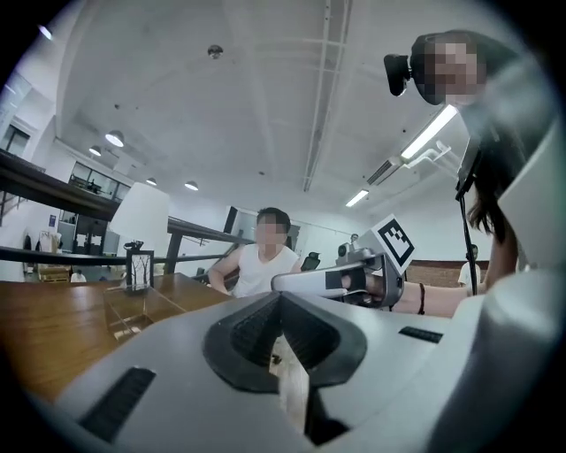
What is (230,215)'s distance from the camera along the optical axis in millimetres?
5399

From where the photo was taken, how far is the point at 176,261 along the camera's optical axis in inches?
26.87

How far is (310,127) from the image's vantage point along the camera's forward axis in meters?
2.32

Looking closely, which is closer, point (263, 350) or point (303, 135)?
point (263, 350)

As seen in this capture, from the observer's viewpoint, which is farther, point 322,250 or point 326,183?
point 322,250

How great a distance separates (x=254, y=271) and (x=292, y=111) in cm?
277.0

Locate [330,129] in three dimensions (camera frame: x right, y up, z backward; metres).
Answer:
(0.923, 1.821, -2.100)

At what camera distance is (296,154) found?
3184mm

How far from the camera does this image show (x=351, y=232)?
4805 mm

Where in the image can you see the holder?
[142, 310]

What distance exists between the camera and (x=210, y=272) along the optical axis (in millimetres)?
801

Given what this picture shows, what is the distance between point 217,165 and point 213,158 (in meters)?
0.33

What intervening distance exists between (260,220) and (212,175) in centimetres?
543.3

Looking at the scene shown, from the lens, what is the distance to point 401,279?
115mm

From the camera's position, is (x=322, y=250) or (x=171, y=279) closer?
(x=171, y=279)

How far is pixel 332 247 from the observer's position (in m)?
4.88

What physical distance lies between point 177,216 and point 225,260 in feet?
19.75

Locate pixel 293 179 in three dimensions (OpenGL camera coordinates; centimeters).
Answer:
(40.9, 160.2, -434.3)
